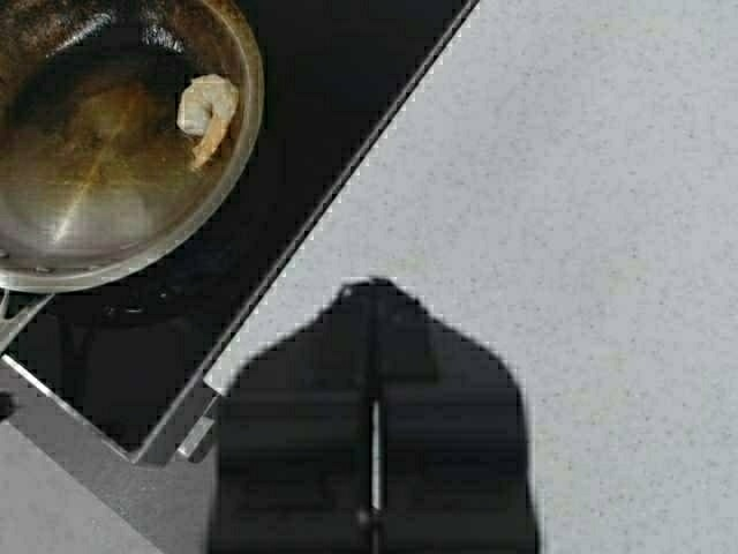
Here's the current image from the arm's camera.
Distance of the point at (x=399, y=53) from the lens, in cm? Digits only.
44.0

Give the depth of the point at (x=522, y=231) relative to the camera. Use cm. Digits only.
39.9

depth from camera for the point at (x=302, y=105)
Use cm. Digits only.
44.1

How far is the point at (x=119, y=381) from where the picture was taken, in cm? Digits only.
41.2

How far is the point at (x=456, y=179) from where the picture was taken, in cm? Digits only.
41.0

